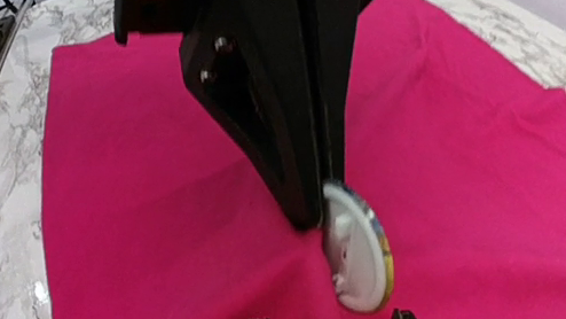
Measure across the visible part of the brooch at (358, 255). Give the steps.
Physical span ≈ 3.8 cm
Opposite edges: (339, 182), (373, 311)
Span in the image = √((373 - 339)² + (311 - 182)²) = 133 px
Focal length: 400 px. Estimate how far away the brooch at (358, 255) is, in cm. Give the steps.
Distance from the camera = focal length × physical span / span in the image = 400 × 3.8 / 133 = 11.4 cm
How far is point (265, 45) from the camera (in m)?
0.11
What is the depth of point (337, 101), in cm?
11.9
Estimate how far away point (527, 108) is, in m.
0.30
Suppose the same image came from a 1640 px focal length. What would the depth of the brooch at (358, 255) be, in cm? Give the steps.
Distance from the camera = focal length × physical span / span in the image = 1640 × 3.8 / 133 = 46.9 cm
